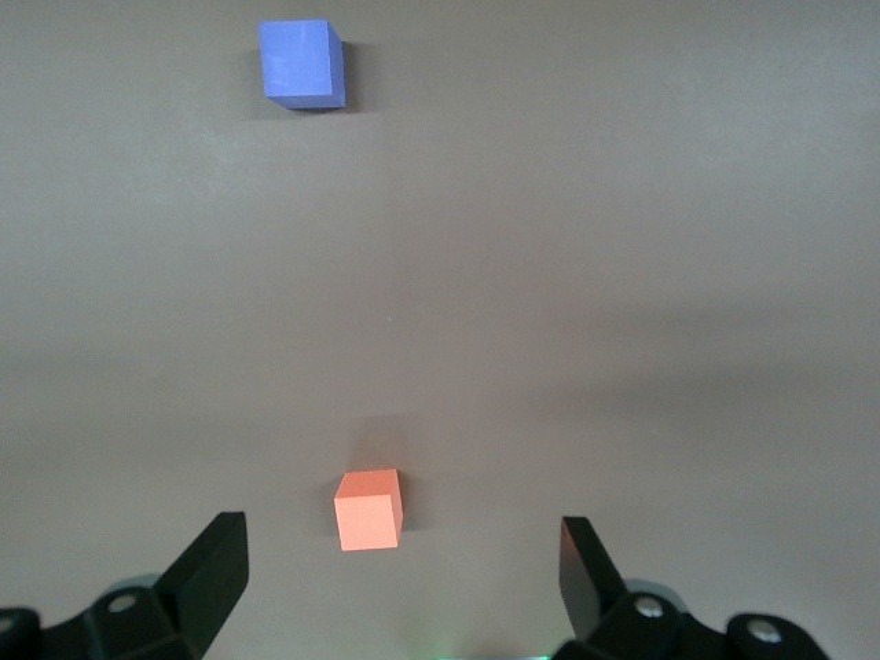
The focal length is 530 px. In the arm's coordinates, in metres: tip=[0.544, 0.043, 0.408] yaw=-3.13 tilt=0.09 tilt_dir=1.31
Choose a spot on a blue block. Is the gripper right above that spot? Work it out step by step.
Blue block: pixel (304, 74)
Spot straight below the gripper: (439, 308)
Gap right in the picture: about -0.113 m
Gap up in the picture: about 0.217 m
Picture right, in the arm's axes = (cos(yaw), sin(yaw)) = (cos(-3.13), sin(-3.13)) = (-1.000, -0.012)
Picture up, in the arm's axes = (-sin(yaw), cos(yaw)) = (0.012, -1.000)
Move = gap right * picture right + gap up * picture up = -0.113 * (-1.000, -0.012) + 0.217 * (0.012, -1.000) = (0.116, -0.216) m
Goal = tip + move = (0.544, 0.043) + (0.116, -0.216) = (0.660, -0.173) m
Distance to move = sqrt(0.116^2 + (-0.216)^2) = 0.245 m
Lined up (within 0.02 m)? 0.245 >= 0.02, so no
